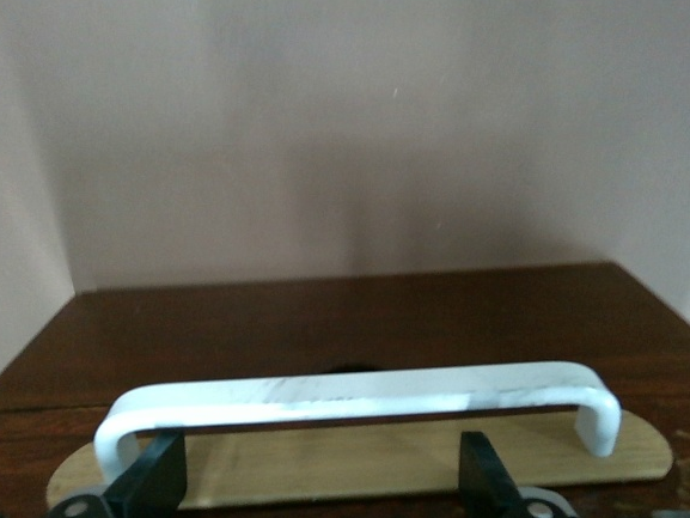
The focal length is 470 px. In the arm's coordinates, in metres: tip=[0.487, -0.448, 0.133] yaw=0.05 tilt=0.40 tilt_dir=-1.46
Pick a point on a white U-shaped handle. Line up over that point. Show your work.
White U-shaped handle: at (496, 387)
Spot straight below the gripper: (321, 456)
Gap right in the picture: about 0.055 m
Gap up in the picture: about 0.036 m
Picture right, in the arm's axes = (cos(yaw), sin(yaw)) = (cos(0.05), sin(0.05)) = (0.999, 0.050)
Picture up, in the arm's axes = (-sin(yaw), cos(yaw)) = (-0.050, 0.999)
Move = gap right * picture right + gap up * picture up = 0.055 * (0.999, 0.050) + 0.036 * (-0.050, 0.999) = (0.053, 0.039) m
Goal = tip + move = (0.487, -0.448) + (0.053, 0.039) = (0.540, -0.409) m
Length of the move = sqrt(0.053^2 + 0.039^2) = 0.066 m
Lined up already (within 0.02 m)? 0.066 >= 0.02, so no
